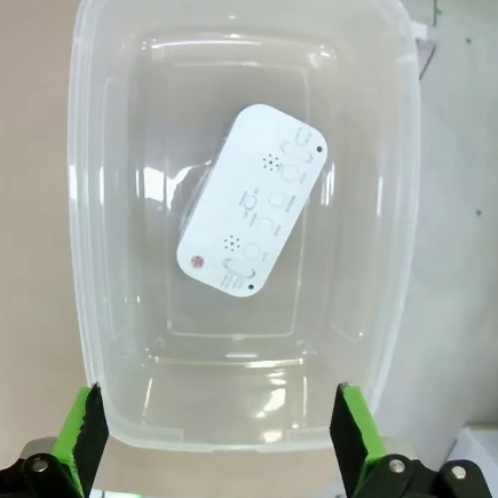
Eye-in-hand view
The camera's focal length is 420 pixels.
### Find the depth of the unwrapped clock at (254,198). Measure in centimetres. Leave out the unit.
28.7

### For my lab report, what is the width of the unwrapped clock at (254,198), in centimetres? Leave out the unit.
7.0

